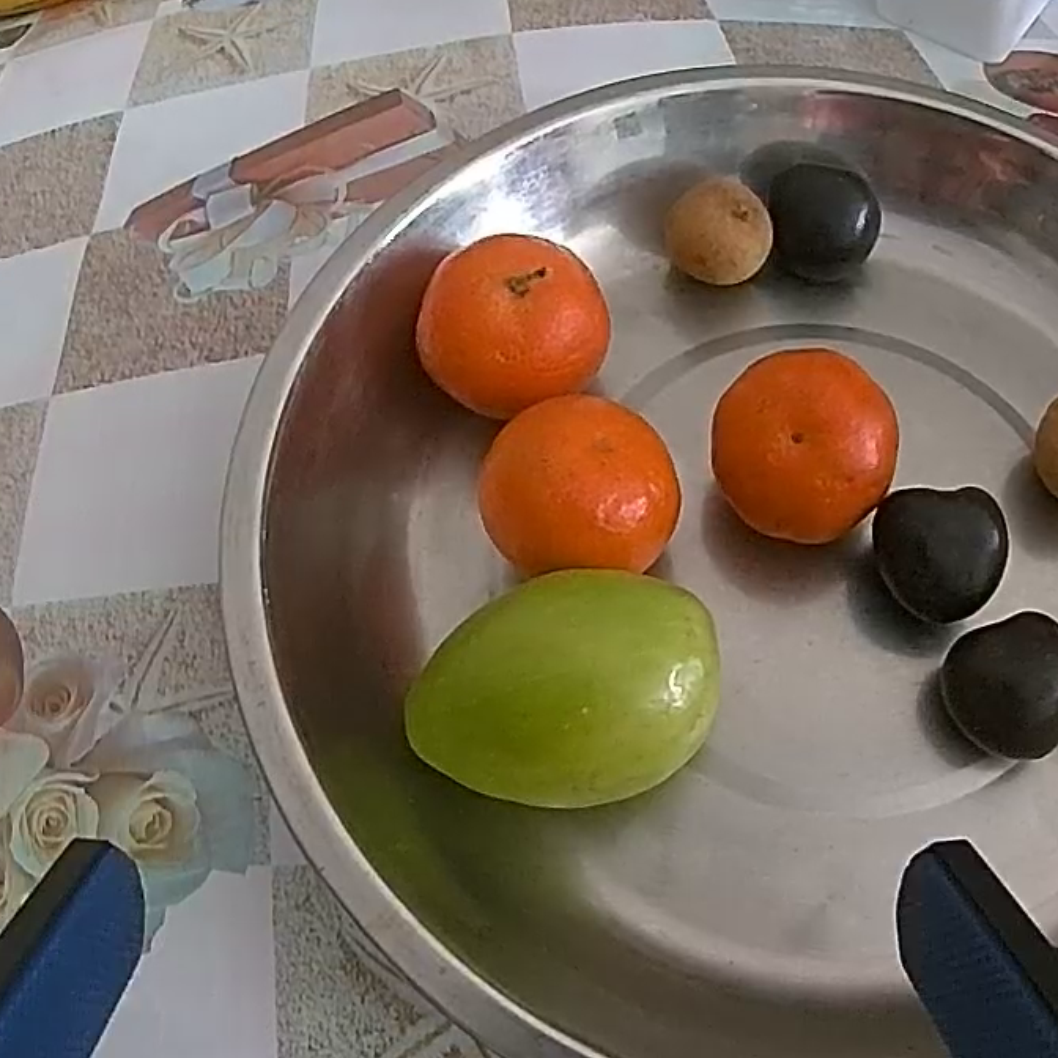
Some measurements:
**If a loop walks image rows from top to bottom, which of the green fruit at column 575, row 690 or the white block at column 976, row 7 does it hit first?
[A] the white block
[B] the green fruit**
[A] the white block

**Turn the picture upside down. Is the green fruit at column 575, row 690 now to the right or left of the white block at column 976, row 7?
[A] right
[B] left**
[A] right

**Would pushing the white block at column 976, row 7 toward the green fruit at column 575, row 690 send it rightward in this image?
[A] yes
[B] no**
[B] no

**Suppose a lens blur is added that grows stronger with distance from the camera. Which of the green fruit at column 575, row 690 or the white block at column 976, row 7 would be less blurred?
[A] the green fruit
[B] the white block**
[A] the green fruit

